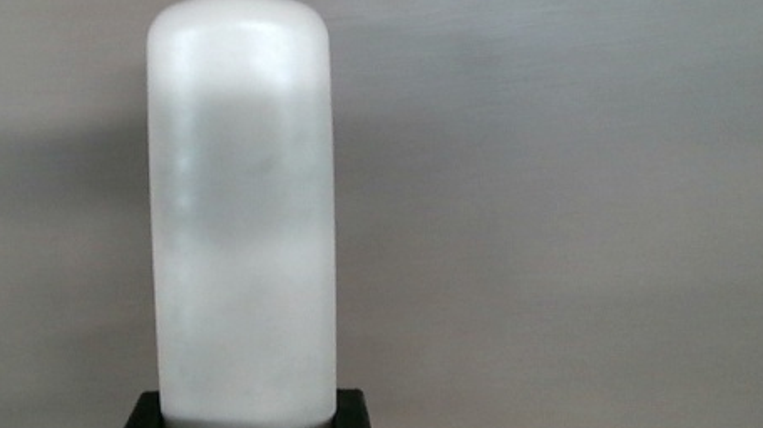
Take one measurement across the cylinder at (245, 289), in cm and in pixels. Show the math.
Real size ~ 3.6 cm
Edges: (155, 292), (333, 288)
Size in the image = sqrt((333 - 155)**2 + (292 - 288)**2) = 178 px
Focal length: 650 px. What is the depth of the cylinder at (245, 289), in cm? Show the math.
Depth = focal length * real size / size in the image = 650 * 3.6 / 178 = 13.1 cm
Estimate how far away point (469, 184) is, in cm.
21.3
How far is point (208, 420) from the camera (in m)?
0.126
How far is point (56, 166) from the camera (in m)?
0.221
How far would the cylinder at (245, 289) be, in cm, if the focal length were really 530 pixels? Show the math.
Depth = focal length * real size / size in the image = 530 * 3.6 / 178 = 10.7 cm
